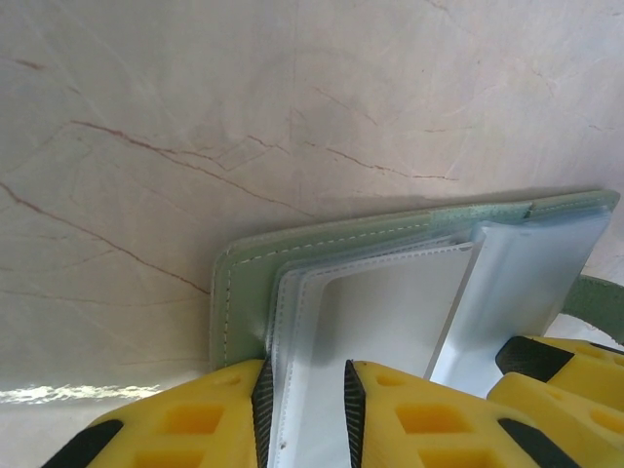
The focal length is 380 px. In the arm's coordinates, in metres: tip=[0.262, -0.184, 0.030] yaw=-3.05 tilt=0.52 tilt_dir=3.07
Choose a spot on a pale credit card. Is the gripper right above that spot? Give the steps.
Pale credit card: pixel (390, 312)
Where the gripper would land: (299, 365)
Offset right in the image ≈ 0.029 m
Offset up in the image ≈ 0.004 m
Image right, in the arm's axes = (cos(yaw), sin(yaw)) = (cos(-3.05), sin(-3.05)) = (-0.996, -0.091)
Image up, in the arm's axes = (-sin(yaw), cos(yaw)) = (0.091, -0.996)
Move = offset right · image right + offset up · image up = 0.029 · (-0.996, -0.091) + 0.004 · (0.091, -0.996) = (-0.029, -0.007) m
Goal = tip + move = (0.262, -0.184) + (-0.029, -0.007) = (0.233, -0.191) m
Distance to move = √((-0.029)² + (-0.007)²) = 0.030 m
Lined up (within 0.02 m)? 0.030 ≥ 0.02, so no
